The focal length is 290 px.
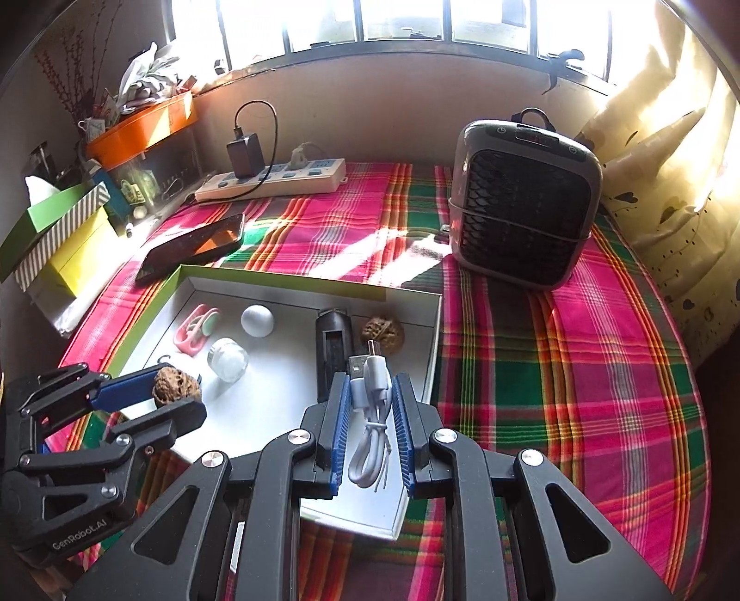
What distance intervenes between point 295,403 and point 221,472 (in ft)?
0.382

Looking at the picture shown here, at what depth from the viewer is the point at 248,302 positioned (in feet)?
0.774

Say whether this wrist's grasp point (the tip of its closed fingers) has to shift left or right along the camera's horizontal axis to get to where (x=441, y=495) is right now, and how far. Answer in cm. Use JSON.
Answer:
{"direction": "right", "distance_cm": 2.0}

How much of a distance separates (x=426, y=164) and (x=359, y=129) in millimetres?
134

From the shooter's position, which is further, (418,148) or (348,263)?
(418,148)

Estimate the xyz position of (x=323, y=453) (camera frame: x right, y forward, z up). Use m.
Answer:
(-0.013, 0.074, -0.041)

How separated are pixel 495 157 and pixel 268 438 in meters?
0.238

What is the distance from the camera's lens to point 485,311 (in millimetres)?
215

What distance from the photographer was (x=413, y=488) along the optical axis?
6.6cm

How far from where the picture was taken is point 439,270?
24.9 centimetres

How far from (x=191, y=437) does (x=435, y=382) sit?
176 millimetres

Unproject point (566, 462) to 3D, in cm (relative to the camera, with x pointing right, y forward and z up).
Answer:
(12.7, 13.0, -9.7)

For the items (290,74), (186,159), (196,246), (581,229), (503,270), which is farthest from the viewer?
(186,159)

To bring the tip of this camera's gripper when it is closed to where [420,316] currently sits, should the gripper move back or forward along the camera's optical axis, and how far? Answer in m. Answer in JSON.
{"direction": "forward", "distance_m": 0.070}

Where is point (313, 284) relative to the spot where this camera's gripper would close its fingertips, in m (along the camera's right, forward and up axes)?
(-0.041, 0.074, 0.055)

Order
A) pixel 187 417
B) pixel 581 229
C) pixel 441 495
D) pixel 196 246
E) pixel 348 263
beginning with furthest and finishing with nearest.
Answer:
pixel 196 246
pixel 348 263
pixel 581 229
pixel 187 417
pixel 441 495

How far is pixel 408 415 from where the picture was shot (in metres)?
0.090

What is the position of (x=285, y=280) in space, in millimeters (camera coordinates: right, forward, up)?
(-63, 209, 22)

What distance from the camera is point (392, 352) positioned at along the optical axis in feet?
0.637

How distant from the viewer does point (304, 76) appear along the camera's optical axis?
364 millimetres

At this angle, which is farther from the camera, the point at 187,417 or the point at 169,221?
the point at 169,221

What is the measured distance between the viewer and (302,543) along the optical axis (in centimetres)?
11.8

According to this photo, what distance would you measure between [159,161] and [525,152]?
605 millimetres

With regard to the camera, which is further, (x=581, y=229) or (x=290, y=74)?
(x=290, y=74)

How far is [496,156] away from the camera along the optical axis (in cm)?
16.0

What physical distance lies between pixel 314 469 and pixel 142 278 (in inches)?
13.62

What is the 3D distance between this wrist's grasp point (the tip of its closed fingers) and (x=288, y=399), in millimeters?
76
